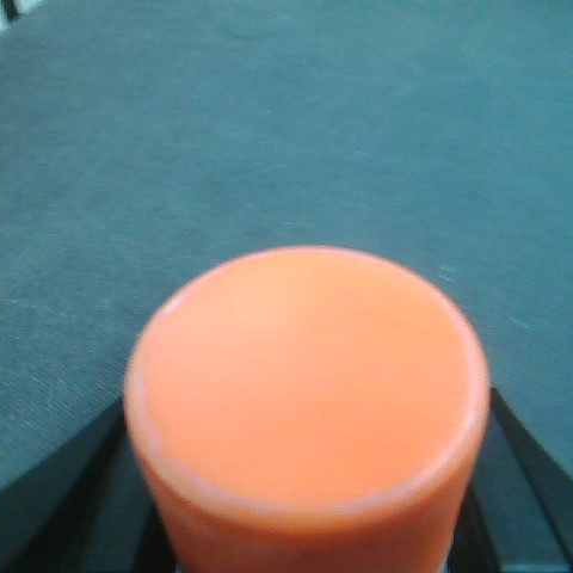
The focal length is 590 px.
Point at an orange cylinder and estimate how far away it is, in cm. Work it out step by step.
Pixel: (306, 382)
Edge pixels: (124, 409), (488, 409)
Size in pixels = 488 - 124 = 364 px
Physical size ~ 4.5 cm
Distance = focal length * physical size / size in pixels = 590 * 4.5 / 364 = 7.3 cm
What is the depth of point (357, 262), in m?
0.092
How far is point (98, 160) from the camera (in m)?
0.291
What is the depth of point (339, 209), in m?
0.271
